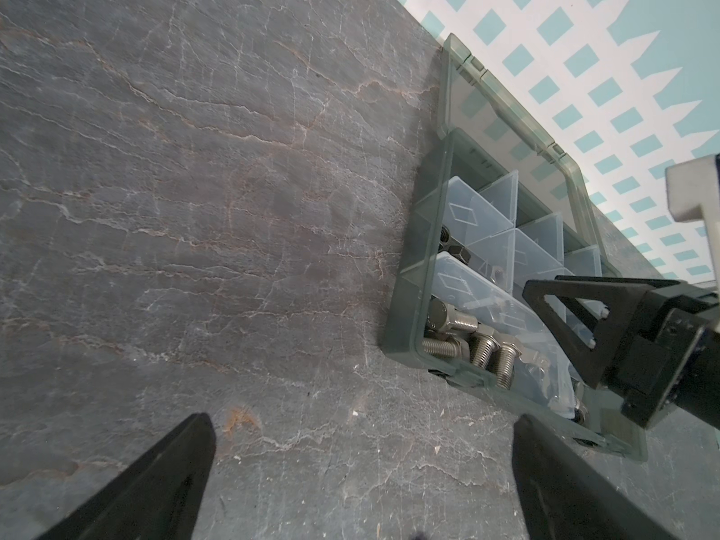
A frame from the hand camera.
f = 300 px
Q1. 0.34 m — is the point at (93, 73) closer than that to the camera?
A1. yes

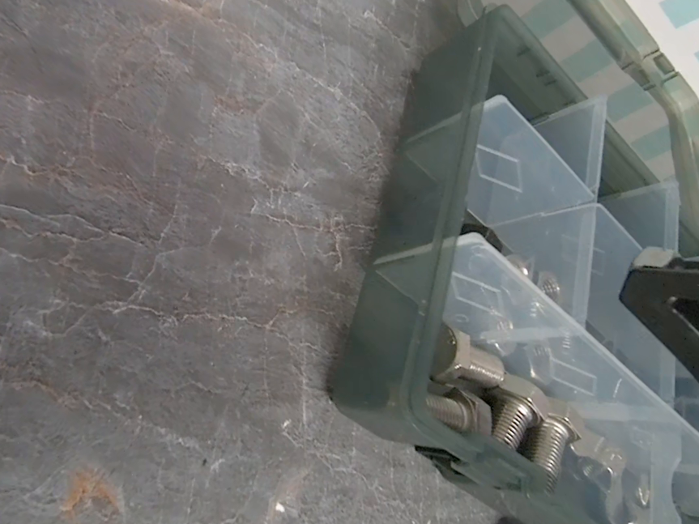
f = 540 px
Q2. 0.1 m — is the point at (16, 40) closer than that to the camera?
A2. no

